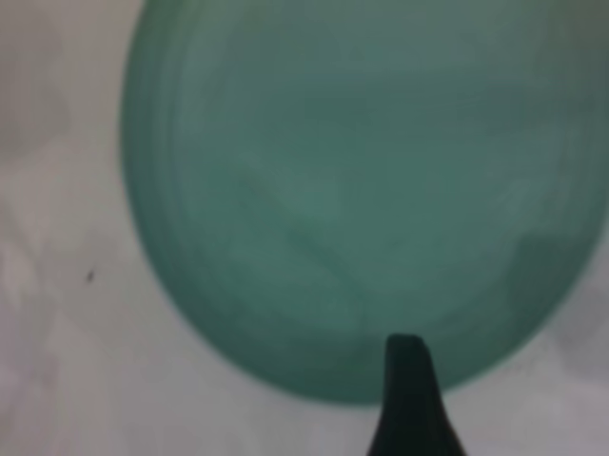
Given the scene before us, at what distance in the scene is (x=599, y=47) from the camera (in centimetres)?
18.7

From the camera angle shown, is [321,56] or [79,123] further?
[79,123]

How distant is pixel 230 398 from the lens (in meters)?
0.286

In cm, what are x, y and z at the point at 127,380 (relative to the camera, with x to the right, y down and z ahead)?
(-9.6, 8.2, 32.4)

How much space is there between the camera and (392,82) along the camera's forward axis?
0.732ft

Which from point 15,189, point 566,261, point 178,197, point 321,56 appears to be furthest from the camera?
point 15,189

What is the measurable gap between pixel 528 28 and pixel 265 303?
155 mm

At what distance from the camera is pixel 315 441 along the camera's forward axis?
263mm

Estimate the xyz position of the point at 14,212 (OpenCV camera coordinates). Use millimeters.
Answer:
(-173, -13, 356)

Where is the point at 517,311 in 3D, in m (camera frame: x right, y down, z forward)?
(0.079, 0.028, 0.211)

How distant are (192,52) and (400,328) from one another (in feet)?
0.511

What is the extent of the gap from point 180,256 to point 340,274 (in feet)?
0.289

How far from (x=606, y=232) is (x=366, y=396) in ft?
0.375

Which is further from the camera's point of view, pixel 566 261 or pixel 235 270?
pixel 235 270

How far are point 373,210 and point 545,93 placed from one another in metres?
0.075

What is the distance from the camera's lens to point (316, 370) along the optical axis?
0.258m

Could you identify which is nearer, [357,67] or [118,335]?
[357,67]

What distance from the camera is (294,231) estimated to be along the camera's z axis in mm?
253

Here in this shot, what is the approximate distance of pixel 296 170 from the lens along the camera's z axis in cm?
24.9

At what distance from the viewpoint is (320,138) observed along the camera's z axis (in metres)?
0.241

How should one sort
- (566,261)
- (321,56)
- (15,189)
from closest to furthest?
(566,261)
(321,56)
(15,189)

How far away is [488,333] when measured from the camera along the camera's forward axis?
0.218 metres

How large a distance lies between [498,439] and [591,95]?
12.8 centimetres
